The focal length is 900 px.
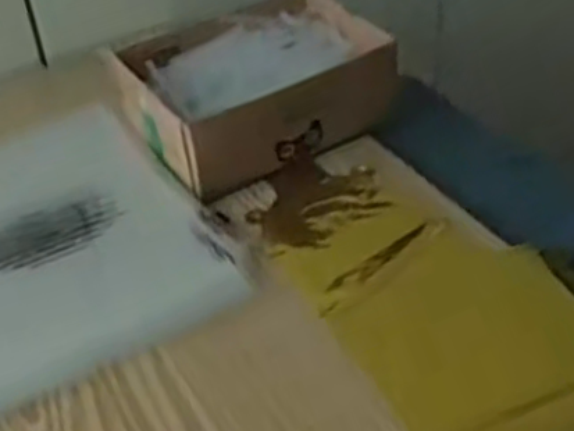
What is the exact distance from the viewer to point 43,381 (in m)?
0.54

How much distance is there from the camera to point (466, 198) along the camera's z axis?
74.2cm

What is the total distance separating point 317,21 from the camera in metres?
0.73

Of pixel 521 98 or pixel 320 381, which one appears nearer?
pixel 320 381

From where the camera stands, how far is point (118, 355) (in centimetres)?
55.5

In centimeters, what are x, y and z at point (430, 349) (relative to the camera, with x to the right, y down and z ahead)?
(8.1, 7.6, 50.4)

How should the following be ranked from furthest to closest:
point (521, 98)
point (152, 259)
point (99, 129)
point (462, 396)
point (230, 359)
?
point (521, 98), point (99, 129), point (152, 259), point (230, 359), point (462, 396)

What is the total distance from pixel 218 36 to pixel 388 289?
0.30 m

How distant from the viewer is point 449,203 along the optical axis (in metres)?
0.64

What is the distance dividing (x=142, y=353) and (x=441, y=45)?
61.8 cm

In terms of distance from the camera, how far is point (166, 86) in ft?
2.27

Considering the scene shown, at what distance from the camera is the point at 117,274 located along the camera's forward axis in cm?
60.0

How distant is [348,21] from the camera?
719 mm

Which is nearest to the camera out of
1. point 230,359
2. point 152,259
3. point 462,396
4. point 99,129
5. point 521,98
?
point 462,396

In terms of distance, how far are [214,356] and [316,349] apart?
0.06 meters

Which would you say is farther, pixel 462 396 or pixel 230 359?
pixel 230 359

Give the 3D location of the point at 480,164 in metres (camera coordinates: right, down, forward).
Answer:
(0.160, -0.042, 0.747)

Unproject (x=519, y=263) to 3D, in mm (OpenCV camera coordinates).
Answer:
(137, 28, 529)

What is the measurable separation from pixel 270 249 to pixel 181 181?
0.307 ft

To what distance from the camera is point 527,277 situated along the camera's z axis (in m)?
0.52

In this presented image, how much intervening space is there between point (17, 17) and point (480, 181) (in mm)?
418

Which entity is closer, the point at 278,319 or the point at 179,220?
the point at 278,319

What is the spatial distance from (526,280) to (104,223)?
0.29 meters
